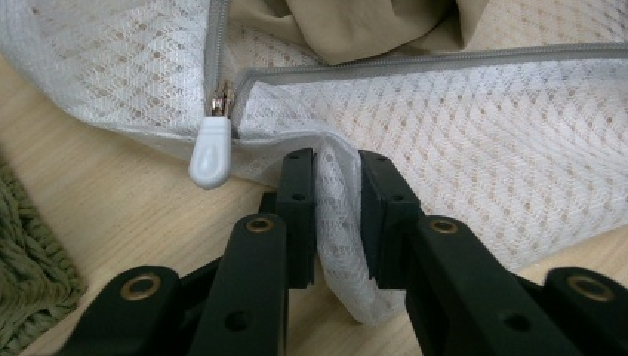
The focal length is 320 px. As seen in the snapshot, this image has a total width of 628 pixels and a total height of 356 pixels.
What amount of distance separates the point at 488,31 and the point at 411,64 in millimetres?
45

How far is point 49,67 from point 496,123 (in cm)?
15.3

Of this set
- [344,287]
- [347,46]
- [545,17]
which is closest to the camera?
[344,287]

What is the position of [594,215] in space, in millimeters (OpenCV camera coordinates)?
(92, 13, 104)

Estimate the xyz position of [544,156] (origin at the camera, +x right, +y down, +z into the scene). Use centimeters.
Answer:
(8.0, -0.7, 11.0)

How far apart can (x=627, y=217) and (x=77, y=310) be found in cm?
17.9

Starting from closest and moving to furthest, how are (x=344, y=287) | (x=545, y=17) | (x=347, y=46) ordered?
(x=344, y=287), (x=347, y=46), (x=545, y=17)

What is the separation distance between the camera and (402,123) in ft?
0.358

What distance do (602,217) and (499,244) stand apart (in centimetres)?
4.1

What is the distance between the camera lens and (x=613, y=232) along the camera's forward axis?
107 millimetres

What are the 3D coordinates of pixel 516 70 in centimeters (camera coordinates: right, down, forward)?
(7.6, -4.0, 11.8)

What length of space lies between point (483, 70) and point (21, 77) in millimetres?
172

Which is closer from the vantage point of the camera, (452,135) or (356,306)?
(356,306)

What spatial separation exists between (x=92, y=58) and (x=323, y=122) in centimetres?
7.9

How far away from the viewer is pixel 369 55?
10.5cm

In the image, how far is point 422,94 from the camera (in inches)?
4.41

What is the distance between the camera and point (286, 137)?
0.309ft

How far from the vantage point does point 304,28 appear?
10.9cm

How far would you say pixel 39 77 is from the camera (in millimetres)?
105

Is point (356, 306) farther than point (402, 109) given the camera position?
No

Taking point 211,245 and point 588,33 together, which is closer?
point 211,245

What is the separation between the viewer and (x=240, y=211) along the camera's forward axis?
0.104 m

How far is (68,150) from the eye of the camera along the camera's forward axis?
0.367ft
